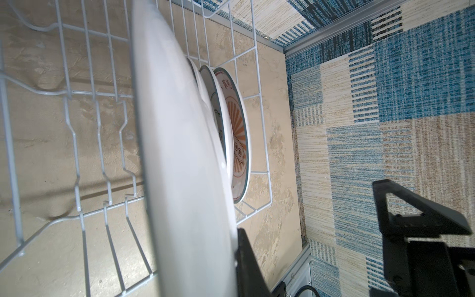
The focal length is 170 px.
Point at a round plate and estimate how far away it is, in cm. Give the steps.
Pixel: (238, 115)
Opposite edges: (227, 72), (245, 193)
Size in the image = √((245 - 227)² + (193 - 72)²) = 122 px
Real size ≈ 14.0 cm
Depth = focal length · real size / size in the image = 170 · 14.0 / 122 = 19.5 cm
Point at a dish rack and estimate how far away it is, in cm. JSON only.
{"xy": [131, 198], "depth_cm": 26.6}
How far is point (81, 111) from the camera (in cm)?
23.1
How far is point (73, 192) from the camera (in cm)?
22.3
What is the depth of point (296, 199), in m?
0.63
